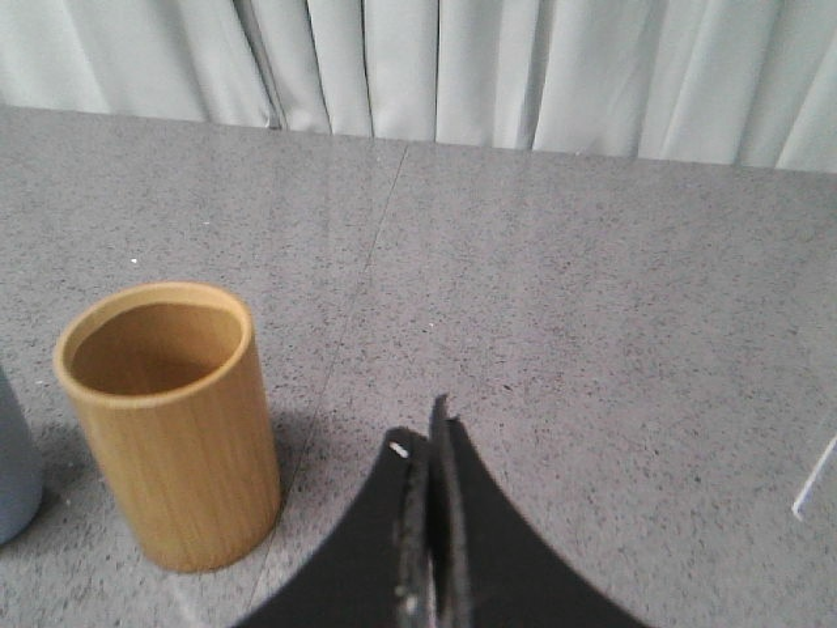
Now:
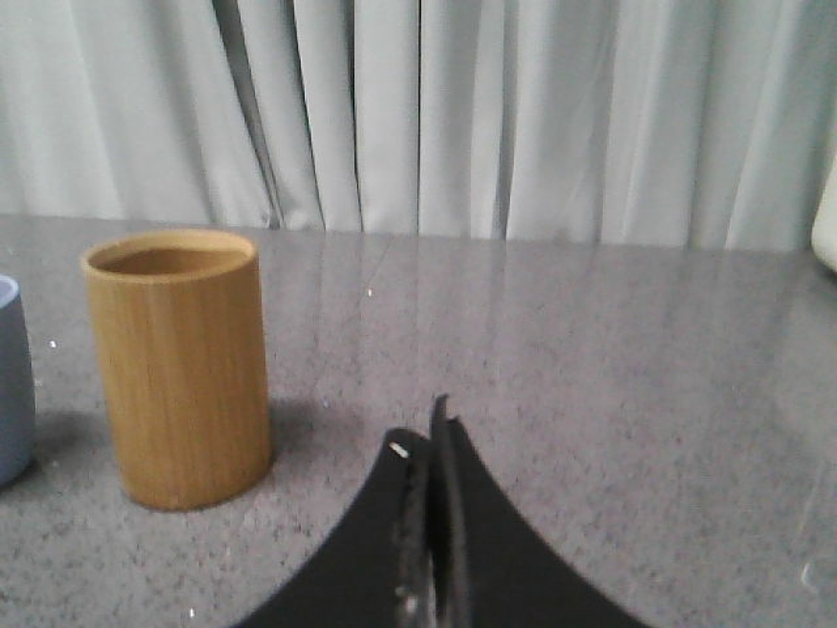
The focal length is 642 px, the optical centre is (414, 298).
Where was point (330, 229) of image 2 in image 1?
[337, 132]
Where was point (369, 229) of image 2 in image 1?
[380, 133]
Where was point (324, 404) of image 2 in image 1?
[334, 420]
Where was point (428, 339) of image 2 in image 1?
[444, 315]
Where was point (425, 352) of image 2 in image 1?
[441, 335]
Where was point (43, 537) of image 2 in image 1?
[63, 605]
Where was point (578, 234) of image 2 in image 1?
[614, 147]
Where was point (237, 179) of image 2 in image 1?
[230, 74]
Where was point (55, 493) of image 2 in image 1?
[70, 546]
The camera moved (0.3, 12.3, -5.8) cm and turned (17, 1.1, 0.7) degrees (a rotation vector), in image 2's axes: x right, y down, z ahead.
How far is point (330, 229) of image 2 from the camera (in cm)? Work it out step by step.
In image 1: (337, 132)
Lens distortion: small
With the camera's turn undone = (337, 132) rotated by (-17, -1.1, -0.7) degrees = (326, 327)
Disparity in y = 327 − 229 = 98 px
Pixels from centre = 327 − 298 = 29 px
Depth = (focal length × move down − pixels from centre × move ahead) ÷ disparity = (642 × 12.3 − 29 × (-5.8)) ÷ 98 = (7896.6 − (-168.2)) ÷ 98 = 8064.8 ÷ 98 = 82.3 cm
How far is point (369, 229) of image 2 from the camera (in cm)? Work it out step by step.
In image 1: (380, 133)
Lens distortion: small
With the camera's turn undone = (380, 133) rotated by (-17, -1.1, -0.7) degrees = (368, 327)
Disparity in y = 327 − 229 = 98 px
Pixels from centre = 327 − 298 = 29 px
Depth = (focal length × move down − pixels from centre × move ahead) ÷ disparity = (642 × 12.3 − 29 × (-5.8)) ÷ 98 = (7896.6 − (-168.2)) ÷ 98 = 8064.8 ÷ 98 = 82.3 cm
